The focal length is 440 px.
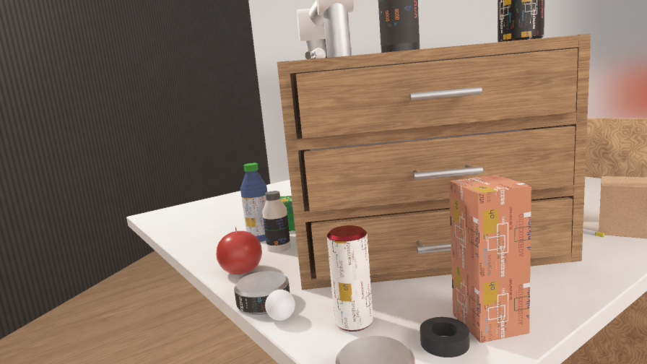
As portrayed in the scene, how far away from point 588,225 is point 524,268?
0.465m

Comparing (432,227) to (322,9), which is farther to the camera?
(322,9)

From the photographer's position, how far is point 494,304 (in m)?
0.525

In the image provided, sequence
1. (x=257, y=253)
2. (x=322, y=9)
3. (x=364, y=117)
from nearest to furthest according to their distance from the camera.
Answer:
(x=364, y=117) < (x=257, y=253) < (x=322, y=9)

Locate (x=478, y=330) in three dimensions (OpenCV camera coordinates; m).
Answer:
(0.189, 0.181, 0.533)

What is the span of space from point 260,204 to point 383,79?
432 millimetres

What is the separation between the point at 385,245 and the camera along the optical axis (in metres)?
0.694

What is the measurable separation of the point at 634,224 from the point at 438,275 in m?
0.393

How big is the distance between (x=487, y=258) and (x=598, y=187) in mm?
826

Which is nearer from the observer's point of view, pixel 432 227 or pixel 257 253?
pixel 432 227

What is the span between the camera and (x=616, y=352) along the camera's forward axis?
128.8 cm

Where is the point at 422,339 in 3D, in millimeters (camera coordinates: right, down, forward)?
(120, 192, 532)

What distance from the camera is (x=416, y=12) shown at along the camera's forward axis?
2.298 feet

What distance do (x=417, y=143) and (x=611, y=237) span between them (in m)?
0.455

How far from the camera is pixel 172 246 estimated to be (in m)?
0.987

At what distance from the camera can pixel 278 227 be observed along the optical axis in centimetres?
88.2

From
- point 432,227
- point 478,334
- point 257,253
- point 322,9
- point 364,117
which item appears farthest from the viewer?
point 322,9

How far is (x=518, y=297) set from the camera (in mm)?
529

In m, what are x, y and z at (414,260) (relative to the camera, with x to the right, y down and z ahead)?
(0.146, 0.126, 0.702)

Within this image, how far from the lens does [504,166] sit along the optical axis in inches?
26.59

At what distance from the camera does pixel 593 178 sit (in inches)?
48.43

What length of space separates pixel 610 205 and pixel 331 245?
0.580 metres

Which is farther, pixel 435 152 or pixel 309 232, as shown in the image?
pixel 309 232
